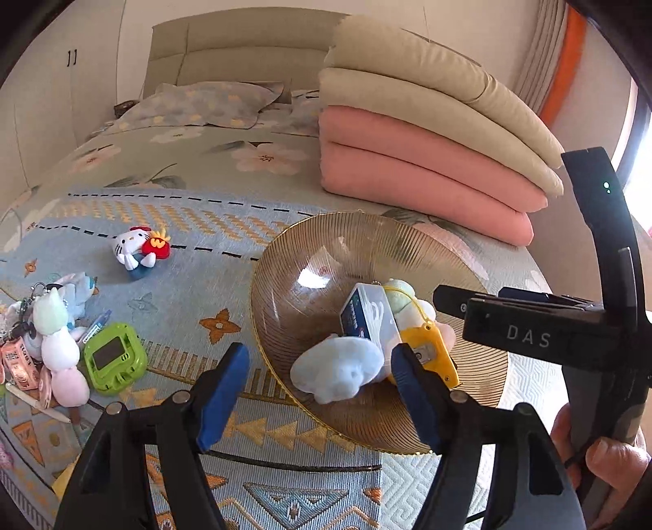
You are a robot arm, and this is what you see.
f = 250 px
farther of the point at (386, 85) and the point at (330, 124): the point at (330, 124)
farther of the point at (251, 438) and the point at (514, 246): the point at (514, 246)
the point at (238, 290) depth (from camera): 11 inches
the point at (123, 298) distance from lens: 9 inches
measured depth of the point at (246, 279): 11 inches
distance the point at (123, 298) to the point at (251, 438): 8 inches
